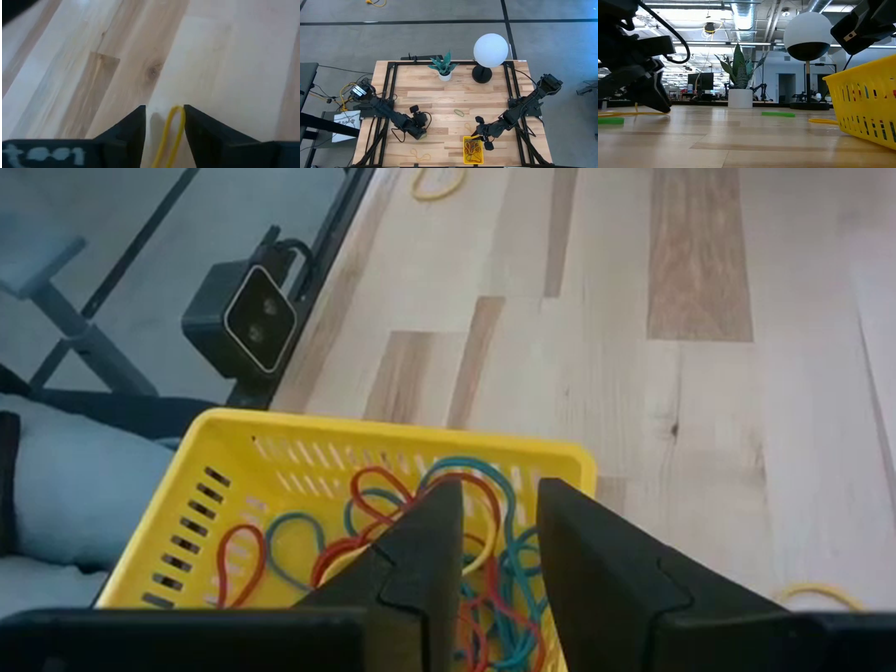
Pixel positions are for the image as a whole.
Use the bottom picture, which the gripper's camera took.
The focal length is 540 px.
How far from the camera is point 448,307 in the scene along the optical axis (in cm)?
29.3

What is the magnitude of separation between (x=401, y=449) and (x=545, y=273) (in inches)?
5.91

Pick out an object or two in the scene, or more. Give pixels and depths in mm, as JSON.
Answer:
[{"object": "yellow bin", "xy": [230, 511], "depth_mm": 221}]

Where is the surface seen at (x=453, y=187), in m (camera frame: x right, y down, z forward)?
(0.003, -0.151, 0.348)

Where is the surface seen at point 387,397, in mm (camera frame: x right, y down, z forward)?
(-30, -11, 269)

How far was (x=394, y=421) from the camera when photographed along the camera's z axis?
26.1 cm

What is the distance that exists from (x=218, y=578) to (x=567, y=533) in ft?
0.575

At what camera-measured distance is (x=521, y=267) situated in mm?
298

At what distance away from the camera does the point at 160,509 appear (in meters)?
0.193

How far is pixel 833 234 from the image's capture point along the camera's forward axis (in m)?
0.266

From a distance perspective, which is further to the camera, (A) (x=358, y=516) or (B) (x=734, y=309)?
(B) (x=734, y=309)

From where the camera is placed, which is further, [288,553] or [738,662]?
[288,553]

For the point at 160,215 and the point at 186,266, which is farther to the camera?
the point at 160,215

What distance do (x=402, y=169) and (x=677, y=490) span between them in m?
0.282

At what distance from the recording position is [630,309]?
10.54 inches

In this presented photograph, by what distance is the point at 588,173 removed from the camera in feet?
1.079

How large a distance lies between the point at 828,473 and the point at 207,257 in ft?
6.180

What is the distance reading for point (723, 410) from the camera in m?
0.229
